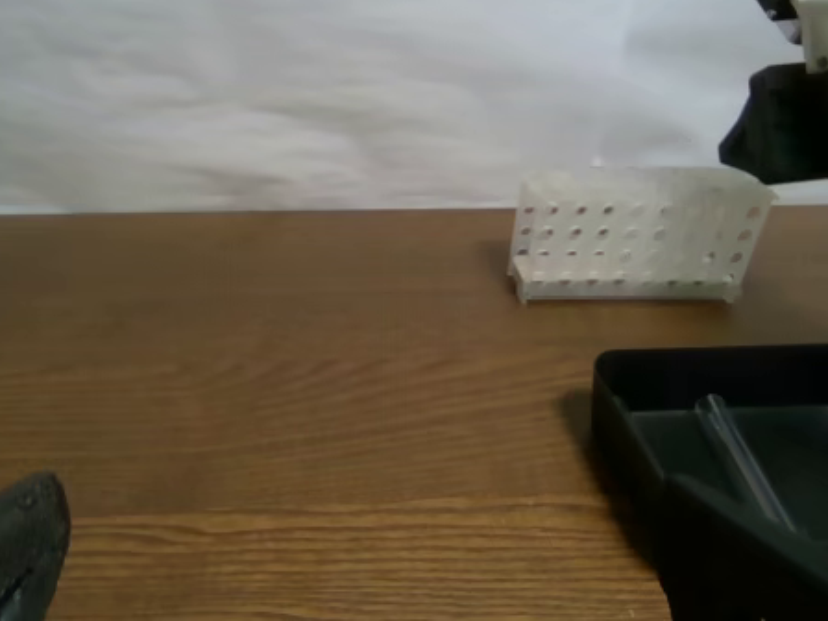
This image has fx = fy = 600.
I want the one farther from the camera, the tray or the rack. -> Probably the rack.
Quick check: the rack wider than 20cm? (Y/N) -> N
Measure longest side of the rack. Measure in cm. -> It measures roughly 19.1cm.
